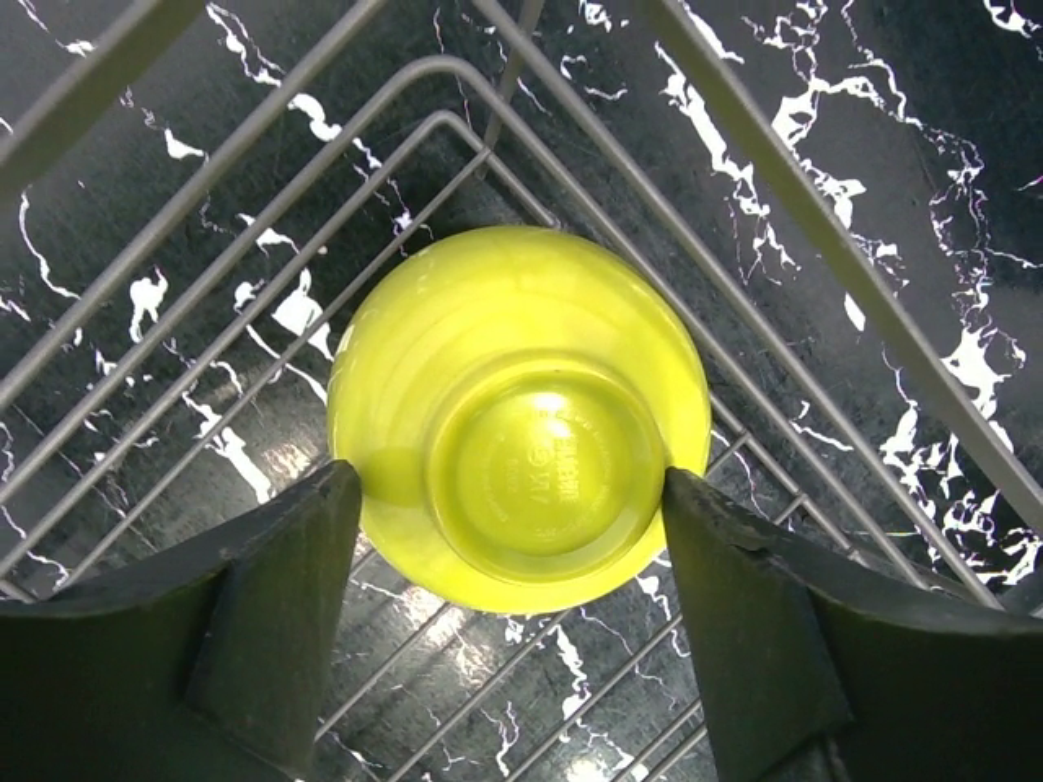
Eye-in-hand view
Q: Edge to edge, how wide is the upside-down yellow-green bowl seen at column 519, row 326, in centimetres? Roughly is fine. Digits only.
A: 8
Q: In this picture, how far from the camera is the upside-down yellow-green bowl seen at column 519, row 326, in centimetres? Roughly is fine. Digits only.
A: 13
